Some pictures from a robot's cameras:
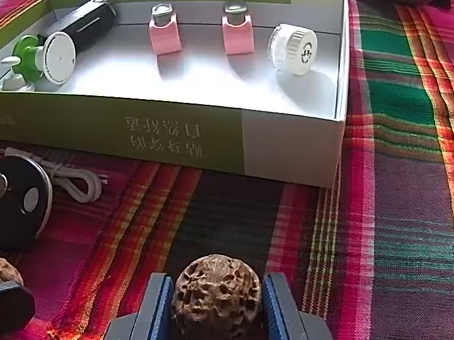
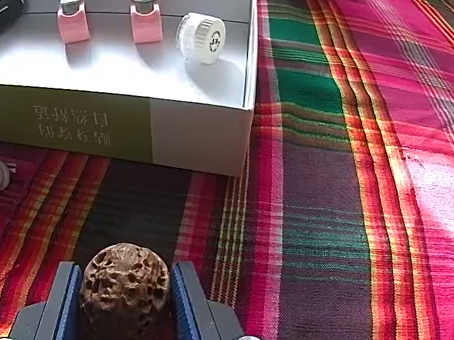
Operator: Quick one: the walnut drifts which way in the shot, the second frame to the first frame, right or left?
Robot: Right
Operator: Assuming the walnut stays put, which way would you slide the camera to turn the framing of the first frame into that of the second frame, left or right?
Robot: Right
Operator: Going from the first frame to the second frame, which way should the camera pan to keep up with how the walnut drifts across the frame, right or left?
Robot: Left
